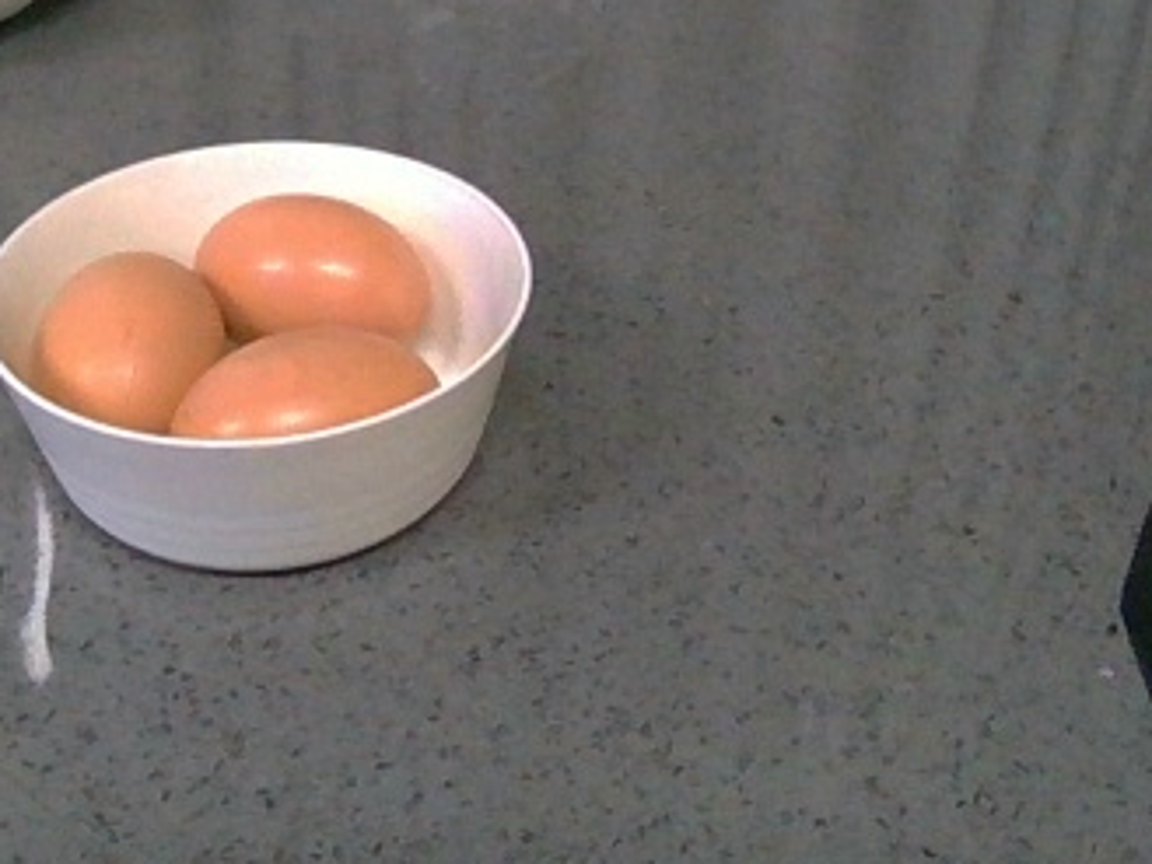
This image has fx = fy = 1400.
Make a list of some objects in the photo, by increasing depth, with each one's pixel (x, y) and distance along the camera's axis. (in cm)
brown egg: [288, 383]; 27.2 cm
brown egg: [124, 341]; 29.0 cm
brown egg: [285, 260]; 31.9 cm

